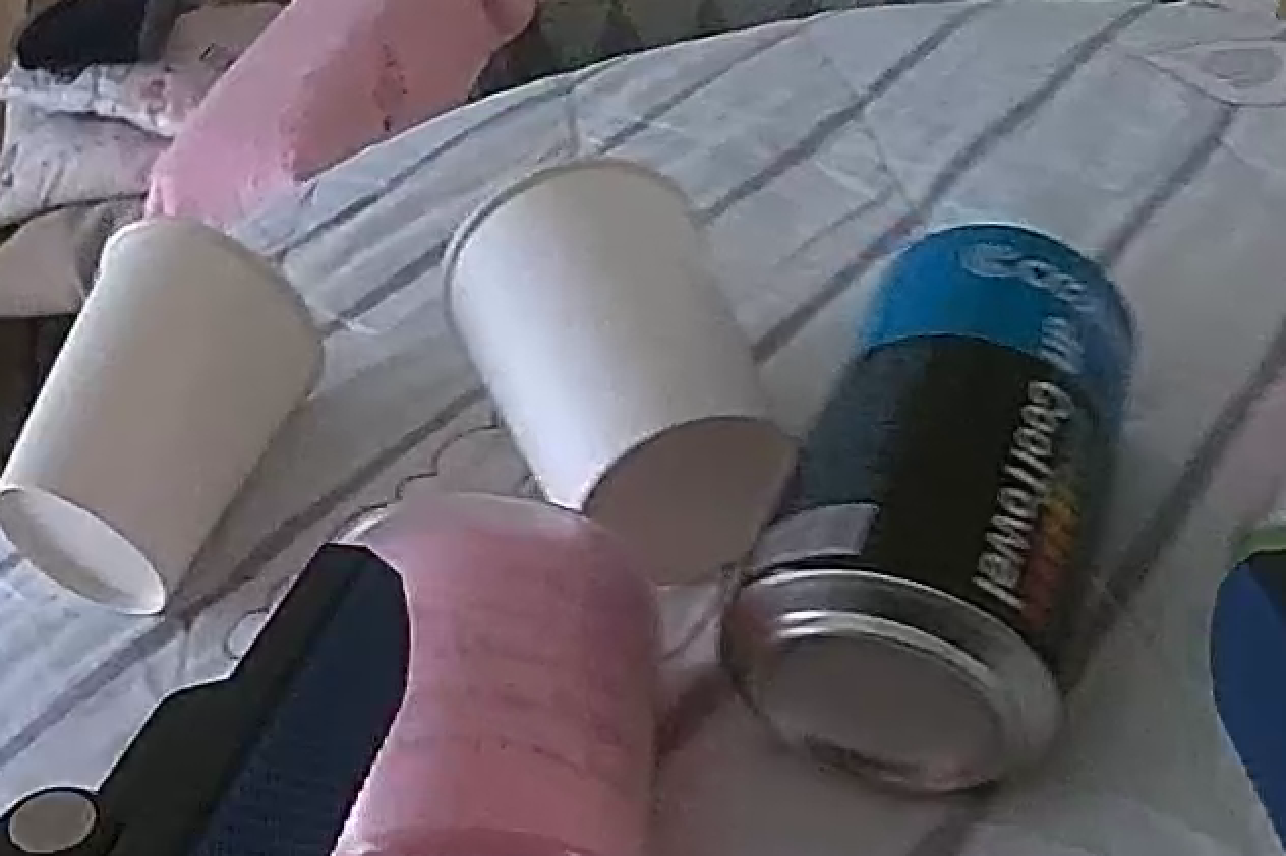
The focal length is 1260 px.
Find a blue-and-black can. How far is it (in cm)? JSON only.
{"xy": [910, 606], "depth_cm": 20.1}
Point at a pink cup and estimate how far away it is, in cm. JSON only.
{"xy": [493, 836], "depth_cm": 17.9}
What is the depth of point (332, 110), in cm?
97.1
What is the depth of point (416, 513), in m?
0.223
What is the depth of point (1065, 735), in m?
0.234
